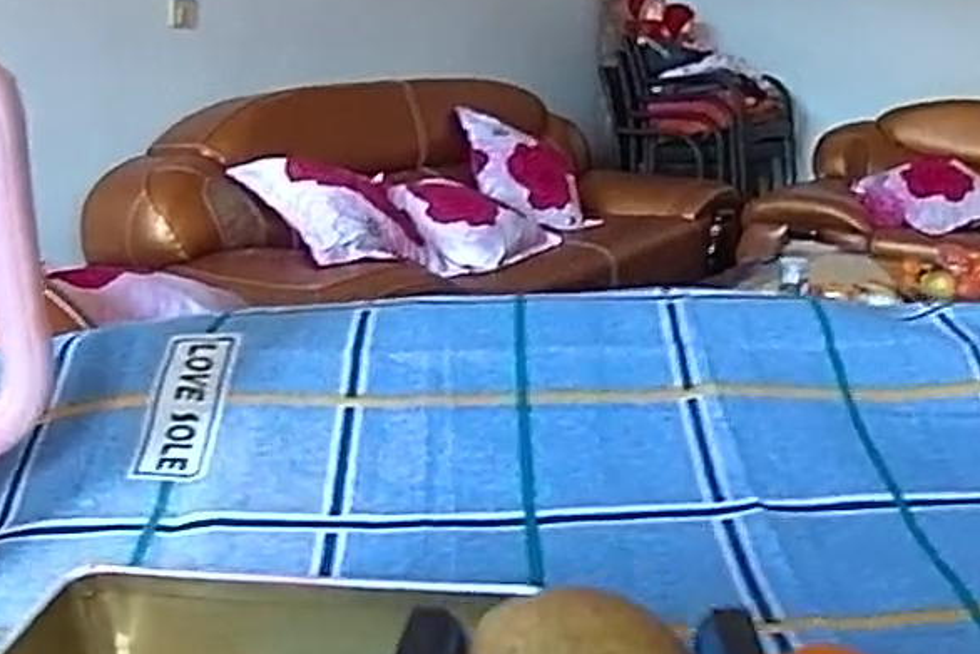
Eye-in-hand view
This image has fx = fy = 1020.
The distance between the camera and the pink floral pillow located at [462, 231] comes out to 103.1 inches.
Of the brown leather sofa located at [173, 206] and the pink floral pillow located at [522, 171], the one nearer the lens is the brown leather sofa.
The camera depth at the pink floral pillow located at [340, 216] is 91.3 inches.
